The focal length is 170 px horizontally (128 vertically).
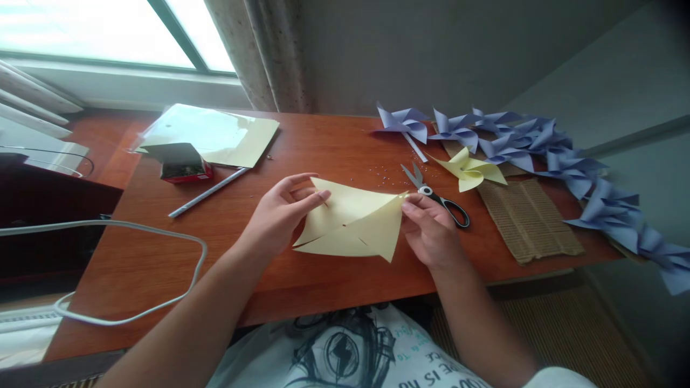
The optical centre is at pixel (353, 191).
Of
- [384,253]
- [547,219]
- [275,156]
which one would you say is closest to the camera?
[384,253]

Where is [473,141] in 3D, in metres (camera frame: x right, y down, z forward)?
(0.292, -0.162, 0.417)

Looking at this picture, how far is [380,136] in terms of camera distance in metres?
0.40

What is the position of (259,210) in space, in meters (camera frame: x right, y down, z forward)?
(-0.111, 0.030, 0.200)

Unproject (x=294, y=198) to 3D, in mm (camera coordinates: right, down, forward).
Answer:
(-84, 14, 243)

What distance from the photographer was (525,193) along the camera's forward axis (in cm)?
39.7

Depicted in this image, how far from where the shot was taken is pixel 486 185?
37.9cm

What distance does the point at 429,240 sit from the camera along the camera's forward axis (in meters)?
0.20

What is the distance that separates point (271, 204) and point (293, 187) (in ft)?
0.18

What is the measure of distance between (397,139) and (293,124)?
23.9 centimetres

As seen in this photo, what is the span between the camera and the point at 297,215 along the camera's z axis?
197 millimetres

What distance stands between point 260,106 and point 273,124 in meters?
0.97

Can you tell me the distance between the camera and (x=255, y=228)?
183 millimetres

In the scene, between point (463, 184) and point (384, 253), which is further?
point (463, 184)

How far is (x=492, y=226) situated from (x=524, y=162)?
9.36 inches

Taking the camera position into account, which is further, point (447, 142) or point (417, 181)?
point (447, 142)

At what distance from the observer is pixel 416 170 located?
0.36m

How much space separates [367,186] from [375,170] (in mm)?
51

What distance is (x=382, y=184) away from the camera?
1.110 feet

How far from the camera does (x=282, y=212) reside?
0.628 feet

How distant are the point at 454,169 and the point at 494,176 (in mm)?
85

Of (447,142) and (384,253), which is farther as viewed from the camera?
(447,142)

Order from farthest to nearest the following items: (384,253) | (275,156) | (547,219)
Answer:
1. (547,219)
2. (275,156)
3. (384,253)
